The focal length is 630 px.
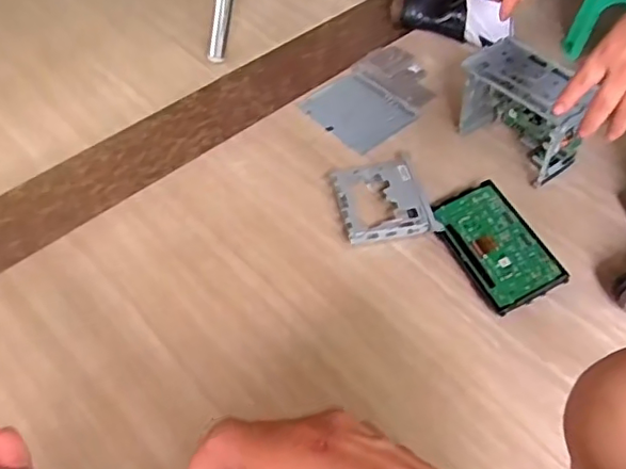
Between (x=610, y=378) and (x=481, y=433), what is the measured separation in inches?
19.44

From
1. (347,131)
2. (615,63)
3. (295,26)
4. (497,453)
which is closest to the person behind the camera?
(615,63)

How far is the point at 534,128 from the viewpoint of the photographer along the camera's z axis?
1.06 metres

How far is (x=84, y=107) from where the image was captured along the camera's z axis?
1184 millimetres

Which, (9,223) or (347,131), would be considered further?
(347,131)

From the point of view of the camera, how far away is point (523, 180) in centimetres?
102.8

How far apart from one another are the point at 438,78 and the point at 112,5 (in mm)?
738

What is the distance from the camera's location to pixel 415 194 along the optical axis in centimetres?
99.8

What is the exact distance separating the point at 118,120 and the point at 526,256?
29.65 inches

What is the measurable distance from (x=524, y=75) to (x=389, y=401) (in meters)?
0.54

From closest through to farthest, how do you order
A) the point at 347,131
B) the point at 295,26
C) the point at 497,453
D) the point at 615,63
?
the point at 615,63, the point at 497,453, the point at 347,131, the point at 295,26

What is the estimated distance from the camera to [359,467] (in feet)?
0.80

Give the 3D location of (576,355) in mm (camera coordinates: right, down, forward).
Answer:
(368, 169, 874)

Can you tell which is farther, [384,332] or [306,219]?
[306,219]

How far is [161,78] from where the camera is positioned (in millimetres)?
1220

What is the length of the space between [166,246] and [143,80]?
16.72 inches

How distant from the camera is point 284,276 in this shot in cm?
93.8

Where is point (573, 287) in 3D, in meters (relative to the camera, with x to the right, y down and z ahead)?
(0.371, 0.075, 0.891)

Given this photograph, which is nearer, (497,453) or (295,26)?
(497,453)

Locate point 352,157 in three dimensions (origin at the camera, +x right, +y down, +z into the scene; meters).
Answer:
(0.068, -0.133, 1.074)

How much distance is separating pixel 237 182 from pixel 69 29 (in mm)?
606

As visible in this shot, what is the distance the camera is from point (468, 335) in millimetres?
871

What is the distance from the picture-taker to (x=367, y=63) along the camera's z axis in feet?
3.94
